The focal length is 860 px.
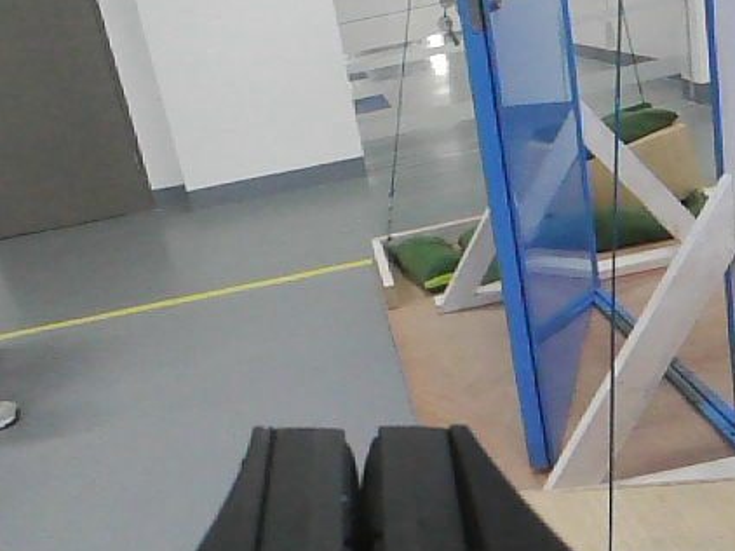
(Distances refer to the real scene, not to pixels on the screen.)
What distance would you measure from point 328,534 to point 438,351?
2.360 m

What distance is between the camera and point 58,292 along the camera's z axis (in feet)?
12.499

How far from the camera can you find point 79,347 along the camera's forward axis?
3.082 m

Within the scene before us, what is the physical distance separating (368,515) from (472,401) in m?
2.078

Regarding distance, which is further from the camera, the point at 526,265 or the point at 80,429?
the point at 80,429

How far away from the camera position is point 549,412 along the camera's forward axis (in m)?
1.759

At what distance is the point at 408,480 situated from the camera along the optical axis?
0.328 feet

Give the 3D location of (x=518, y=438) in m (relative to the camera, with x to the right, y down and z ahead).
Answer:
(0.336, 0.365, 1.935)

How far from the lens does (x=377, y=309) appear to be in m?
2.880

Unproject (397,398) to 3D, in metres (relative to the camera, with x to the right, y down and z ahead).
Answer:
(0.080, 0.322, 2.258)

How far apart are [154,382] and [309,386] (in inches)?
21.69

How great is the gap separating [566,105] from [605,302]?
23.75 inches

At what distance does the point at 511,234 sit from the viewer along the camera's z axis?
156.7 centimetres

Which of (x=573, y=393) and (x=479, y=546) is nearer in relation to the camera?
(x=479, y=546)

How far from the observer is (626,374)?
5.073 ft

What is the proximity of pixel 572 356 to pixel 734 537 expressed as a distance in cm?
101.4

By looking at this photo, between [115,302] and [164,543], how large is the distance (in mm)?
1800

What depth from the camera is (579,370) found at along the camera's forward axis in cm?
217.9

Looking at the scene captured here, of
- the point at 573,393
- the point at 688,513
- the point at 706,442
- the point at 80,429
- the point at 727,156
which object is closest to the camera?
the point at 688,513

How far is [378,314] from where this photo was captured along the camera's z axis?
2832 mm

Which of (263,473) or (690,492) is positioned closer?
(263,473)

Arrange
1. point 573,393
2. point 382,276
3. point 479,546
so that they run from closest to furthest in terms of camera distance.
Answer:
point 479,546 → point 573,393 → point 382,276

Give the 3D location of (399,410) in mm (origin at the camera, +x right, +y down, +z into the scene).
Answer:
(82, 344, 2197)
